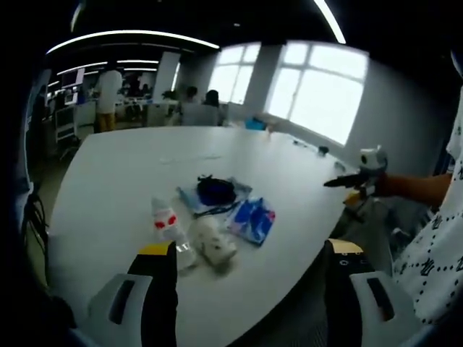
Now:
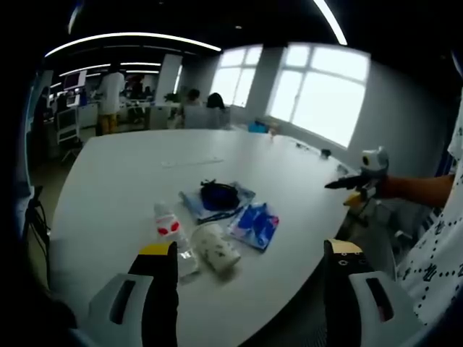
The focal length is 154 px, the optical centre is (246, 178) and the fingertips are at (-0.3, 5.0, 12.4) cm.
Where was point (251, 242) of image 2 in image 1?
[248, 236]
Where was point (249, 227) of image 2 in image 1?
[245, 221]
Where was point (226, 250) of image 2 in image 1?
[223, 243]
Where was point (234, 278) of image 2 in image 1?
[231, 272]
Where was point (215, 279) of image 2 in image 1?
[212, 272]
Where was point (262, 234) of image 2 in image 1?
[259, 228]
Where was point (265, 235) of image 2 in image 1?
[262, 229]
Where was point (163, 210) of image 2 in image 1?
[160, 204]
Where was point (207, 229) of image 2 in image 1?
[204, 223]
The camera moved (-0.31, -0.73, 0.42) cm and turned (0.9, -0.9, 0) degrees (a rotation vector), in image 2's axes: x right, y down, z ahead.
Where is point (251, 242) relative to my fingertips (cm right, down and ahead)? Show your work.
Match in image 1: (248, 236)
Lens distortion: small
Without the rotation = (248, 236) rotated by (-0.9, 0.9, 0) degrees = (250, 239)
Shift in y = 239 − 242 = -3 px, too small to triangulate
Depth by eye ≈ 32.4 cm
Right of the camera ≈ 1.2 cm
Down from the camera ≈ 14.4 cm
From the fingertips = (right, down, depth) − fingertips = (1.2, 14.4, 32.4) − (-0.3, 5.0, 12.4) = (1.5, 9.4, 20.0) cm
If I closed now, would that point be between the fingertips? no
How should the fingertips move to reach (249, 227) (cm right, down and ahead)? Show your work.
Match in image 1: (245, 221)
Lens distortion: small
Without the rotation = (245, 221) rotated by (-0.9, 0.9, 0) degrees = (247, 224)
Shift in y = 224 − 227 = -3 px, too small to triangulate
Depth by eye ≈ 33.8 cm
Right of the camera ≈ 0.6 cm
Down from the camera ≈ 11.1 cm
From the fingertips = (right, down, depth) − fingertips = (0.6, 11.1, 33.8) − (-0.3, 5.0, 12.4) = (0.9, 6.1, 21.4) cm
If I closed now, would that point be between the fingertips? no
